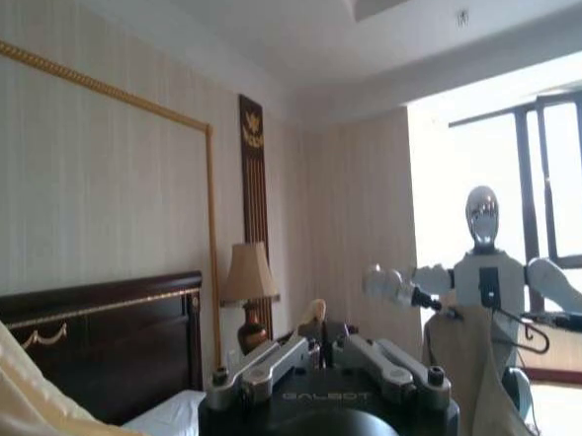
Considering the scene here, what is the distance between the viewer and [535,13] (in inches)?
96.62

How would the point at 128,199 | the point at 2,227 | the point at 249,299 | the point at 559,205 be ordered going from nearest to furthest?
the point at 2,227 → the point at 128,199 → the point at 249,299 → the point at 559,205

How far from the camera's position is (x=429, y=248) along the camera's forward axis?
3.57 m

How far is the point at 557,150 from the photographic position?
3.54m

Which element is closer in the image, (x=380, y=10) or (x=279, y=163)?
(x=380, y=10)

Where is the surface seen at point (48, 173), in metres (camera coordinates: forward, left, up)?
(1.504, 1.113, 0.155)

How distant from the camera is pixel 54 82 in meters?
1.56

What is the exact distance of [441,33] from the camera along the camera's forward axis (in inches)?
102.90

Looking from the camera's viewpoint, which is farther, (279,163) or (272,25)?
(279,163)

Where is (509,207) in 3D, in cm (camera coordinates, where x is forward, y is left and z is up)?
(372.4, -259.5, 9.3)

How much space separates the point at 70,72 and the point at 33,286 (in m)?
0.79

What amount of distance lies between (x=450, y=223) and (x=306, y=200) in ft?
5.88

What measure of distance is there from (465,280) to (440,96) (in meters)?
2.03

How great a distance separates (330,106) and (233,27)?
56.14 inches

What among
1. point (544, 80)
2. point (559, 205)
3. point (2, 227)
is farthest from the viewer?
point (559, 205)

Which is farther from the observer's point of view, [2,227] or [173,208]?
[173,208]

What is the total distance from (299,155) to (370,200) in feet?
2.84

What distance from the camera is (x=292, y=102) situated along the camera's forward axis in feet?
11.30

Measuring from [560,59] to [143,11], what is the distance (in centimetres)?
314.2

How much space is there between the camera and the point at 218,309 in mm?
2339

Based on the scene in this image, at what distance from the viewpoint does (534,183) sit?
143.22 inches

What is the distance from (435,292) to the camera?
152.8 cm

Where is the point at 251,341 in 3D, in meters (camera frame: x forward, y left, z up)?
(2.239, 0.273, -0.648)
